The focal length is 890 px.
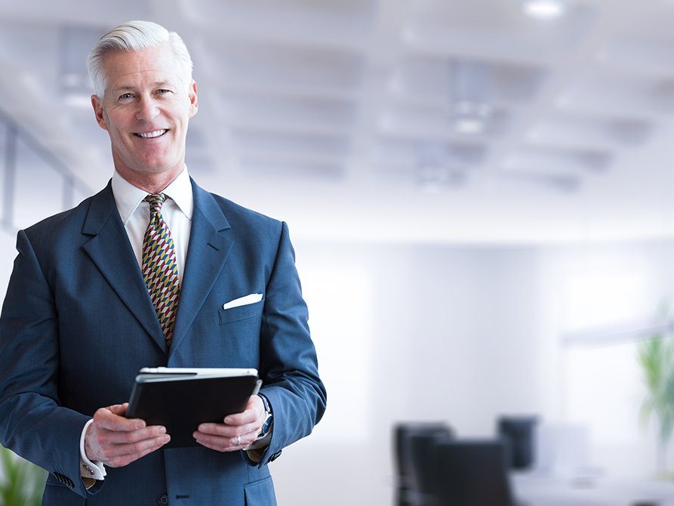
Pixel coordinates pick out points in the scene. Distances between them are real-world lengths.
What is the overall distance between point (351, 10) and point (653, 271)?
7.22 meters

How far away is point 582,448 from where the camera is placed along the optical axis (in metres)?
6.94

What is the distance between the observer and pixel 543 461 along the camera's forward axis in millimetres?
6978

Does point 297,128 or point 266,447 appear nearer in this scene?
point 266,447

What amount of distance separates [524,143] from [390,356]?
504 cm

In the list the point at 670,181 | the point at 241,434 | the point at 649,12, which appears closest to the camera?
the point at 241,434

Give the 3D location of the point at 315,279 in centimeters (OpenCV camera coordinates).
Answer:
(-26, 32, 1077)

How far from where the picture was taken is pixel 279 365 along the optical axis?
4.54ft

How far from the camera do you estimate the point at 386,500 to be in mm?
10721

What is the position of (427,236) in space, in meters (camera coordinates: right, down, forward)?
(1.10, -0.20, 10.83)

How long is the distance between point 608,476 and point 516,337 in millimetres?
1918

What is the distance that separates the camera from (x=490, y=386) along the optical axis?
1097 cm

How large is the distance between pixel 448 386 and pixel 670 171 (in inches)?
184

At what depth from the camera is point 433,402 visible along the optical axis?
35.8ft

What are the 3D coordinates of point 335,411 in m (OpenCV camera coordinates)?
(-0.02, 1.89, 10.66)

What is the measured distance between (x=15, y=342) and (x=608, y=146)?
224 inches

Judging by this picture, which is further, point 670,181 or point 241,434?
point 670,181

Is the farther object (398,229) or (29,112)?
(398,229)

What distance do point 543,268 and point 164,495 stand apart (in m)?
10.0

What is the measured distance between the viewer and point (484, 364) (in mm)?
10997

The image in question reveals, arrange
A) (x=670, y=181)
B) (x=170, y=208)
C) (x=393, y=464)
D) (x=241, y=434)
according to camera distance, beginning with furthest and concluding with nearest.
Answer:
(x=393, y=464) > (x=670, y=181) > (x=170, y=208) > (x=241, y=434)

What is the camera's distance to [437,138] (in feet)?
20.2

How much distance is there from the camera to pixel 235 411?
118cm
